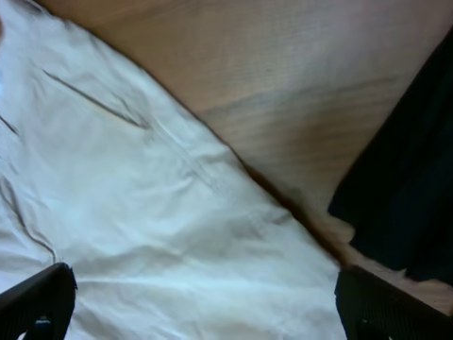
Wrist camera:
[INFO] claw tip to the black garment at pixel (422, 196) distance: 8.6 inches.
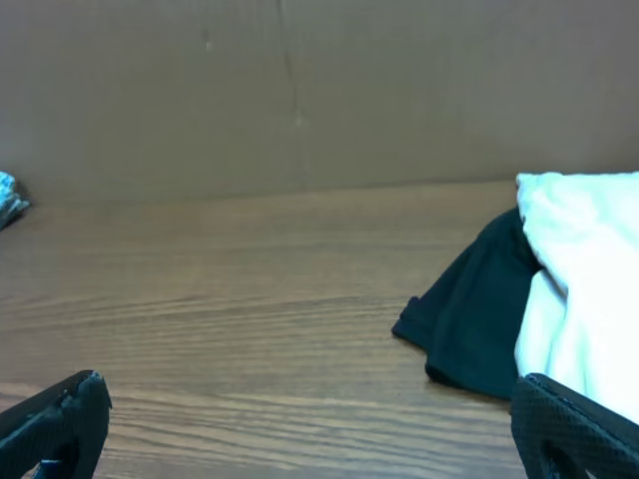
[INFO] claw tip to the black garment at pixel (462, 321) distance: 10.6 inches.
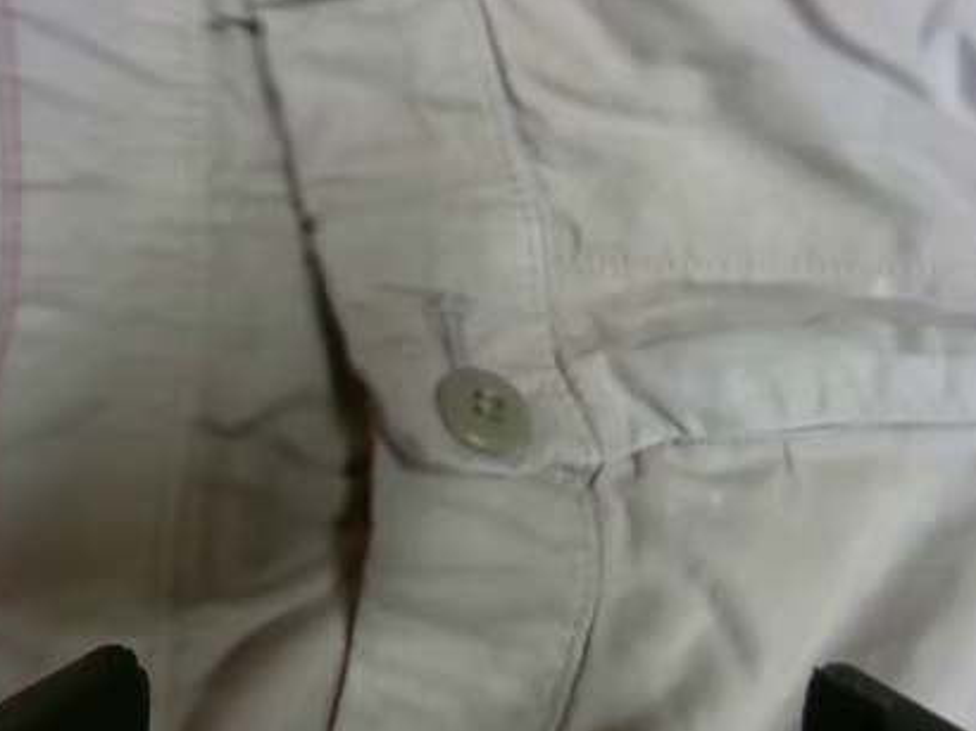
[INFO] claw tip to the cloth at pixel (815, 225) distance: 4.8 inches.
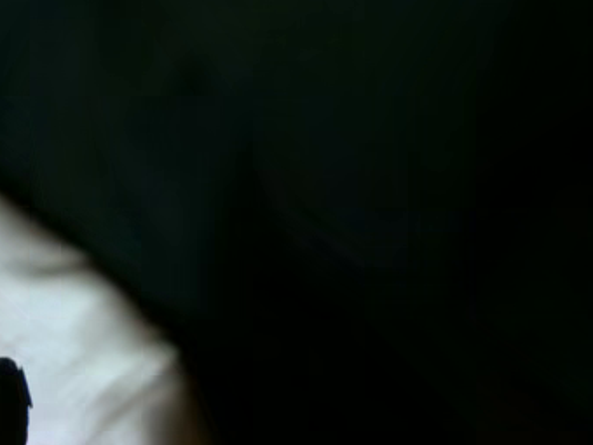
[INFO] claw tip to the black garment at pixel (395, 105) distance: 3.3 inches.
